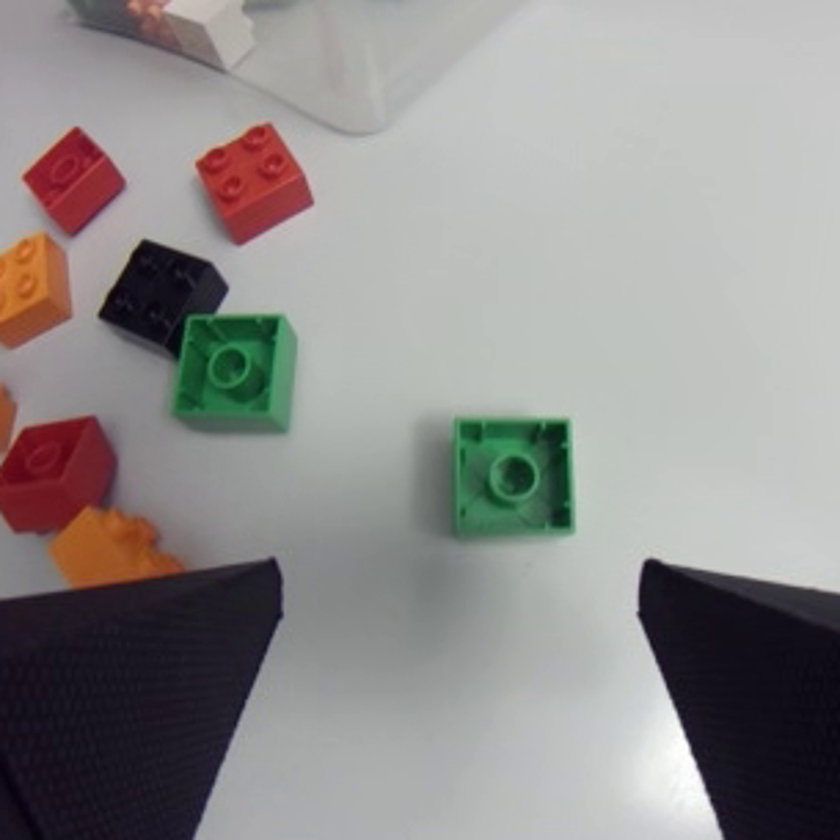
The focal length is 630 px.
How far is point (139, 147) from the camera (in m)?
0.220
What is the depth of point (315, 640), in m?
0.172
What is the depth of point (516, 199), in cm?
21.3
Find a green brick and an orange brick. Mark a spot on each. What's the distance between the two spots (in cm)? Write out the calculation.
Green brick: pixel (513, 450), depth ≈ 16.9 cm
Orange brick: pixel (26, 282), depth ≈ 18.1 cm
Offset in the image plane ≈ 18.1 cm
Depth offset = 18.1 - 16.9 = 1.2 cm
Total distance = √(offset in the image plane² + depth offset²) = √(18.1² + 1.2²) = 18.1 cm
